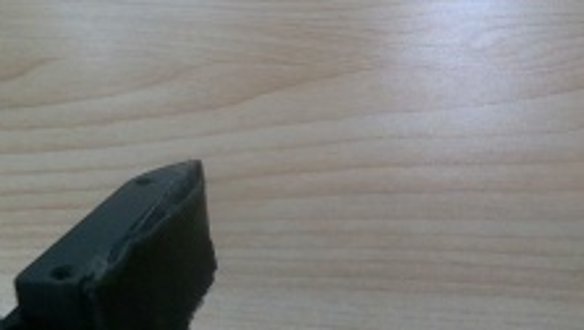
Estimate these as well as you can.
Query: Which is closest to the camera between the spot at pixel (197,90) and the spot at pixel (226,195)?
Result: From the camera's viewpoint, the closer of the spot at pixel (197,90) and the spot at pixel (226,195) is the spot at pixel (226,195).
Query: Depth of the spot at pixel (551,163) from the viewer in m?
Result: The spot at pixel (551,163) sits 0.152 metres from the camera.
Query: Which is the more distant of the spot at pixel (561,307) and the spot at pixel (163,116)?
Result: Between the spot at pixel (561,307) and the spot at pixel (163,116), the one lying at greater depth is the spot at pixel (163,116).
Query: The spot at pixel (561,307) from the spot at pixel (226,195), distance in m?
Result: In the real scene, the spot at pixel (561,307) and the spot at pixel (226,195) are separated by 0.091 metres, point to point.
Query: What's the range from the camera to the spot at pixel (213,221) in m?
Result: Judging by eye, the spot at pixel (213,221) is 0.155 metres from the camera.
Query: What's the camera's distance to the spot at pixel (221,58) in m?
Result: The distance from the camera to the spot at pixel (221,58) comes out to 0.205 metres.
